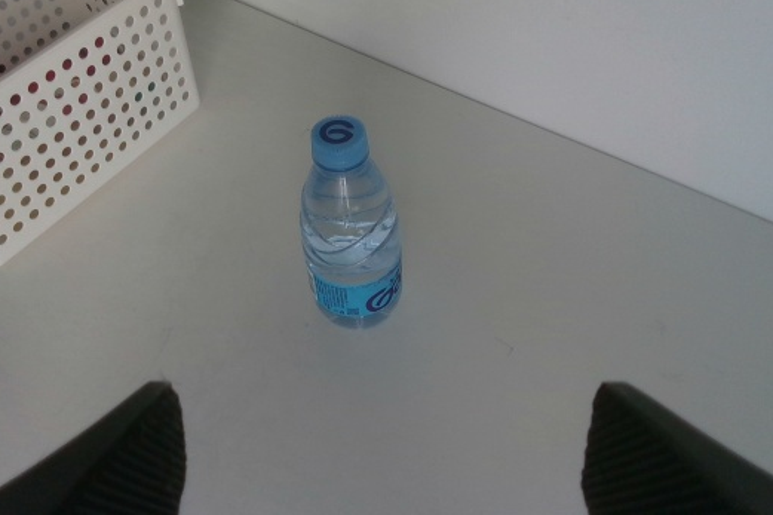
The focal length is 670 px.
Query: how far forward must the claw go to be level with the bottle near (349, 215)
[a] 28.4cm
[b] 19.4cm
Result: a
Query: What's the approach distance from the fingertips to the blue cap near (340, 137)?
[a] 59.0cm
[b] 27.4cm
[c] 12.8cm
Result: b
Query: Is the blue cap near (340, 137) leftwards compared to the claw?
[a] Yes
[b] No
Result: a
